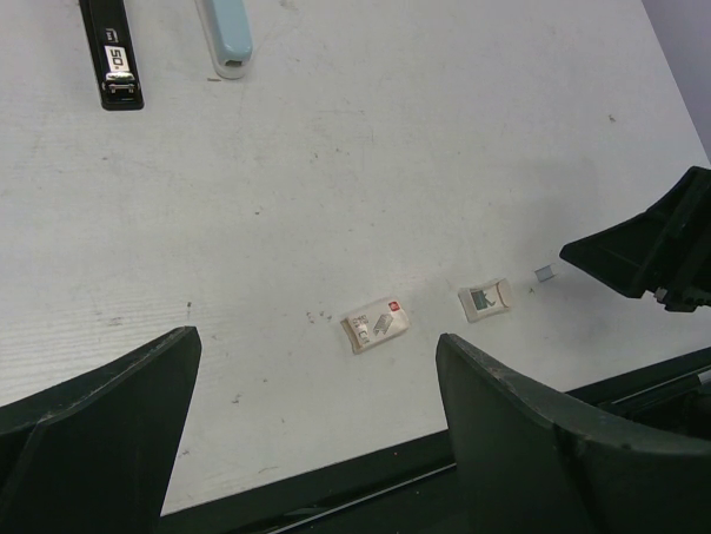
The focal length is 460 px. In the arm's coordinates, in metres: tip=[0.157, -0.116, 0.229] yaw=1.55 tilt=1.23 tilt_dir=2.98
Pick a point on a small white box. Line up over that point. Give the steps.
Small white box: at (377, 323)
Spot straight below the gripper: (220, 394)
Error right in the picture: about 0.122 m
Error up in the picture: about 0.062 m
Picture right, in the arm's axes = (cos(yaw), sin(yaw)) = (cos(1.55), sin(1.55)) = (0.021, 1.000)
Picture up, in the arm's axes = (-sin(yaw), cos(yaw)) = (-1.000, 0.021)
Move = error right * picture right + error up * picture up = 0.122 * (0.021, 1.000) + 0.062 * (-1.000, 0.021) = (-0.059, 0.123) m
Goal = tip + move = (0.157, -0.116) + (-0.059, 0.123) = (0.098, 0.007) m
Length of the move = sqrt((-0.059)^2 + 0.123^2) = 0.136 m
Lined up to begin with (within 0.02 m)? 0.136 >= 0.02, so no
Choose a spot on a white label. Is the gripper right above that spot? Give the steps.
White label: at (115, 53)
Spot straight below the gripper: (220, 394)
Error right in the picture: about -0.105 m
Error up in the picture: about 0.246 m
Picture right, in the arm's axes = (cos(yaw), sin(yaw)) = (cos(1.55), sin(1.55)) = (0.021, 1.000)
Picture up, in the arm's axes = (-sin(yaw), cos(yaw)) = (-1.000, 0.021)
Move = error right * picture right + error up * picture up = -0.105 * (0.021, 1.000) + 0.246 * (-1.000, 0.021) = (-0.248, -0.100) m
Goal = tip + move = (0.157, -0.116) + (-0.248, -0.100) = (-0.091, -0.216) m
Length of the move = sqrt((-0.248)^2 + (-0.100)^2) = 0.267 m
Lined up (within 0.02 m)? 0.267 >= 0.02, so no
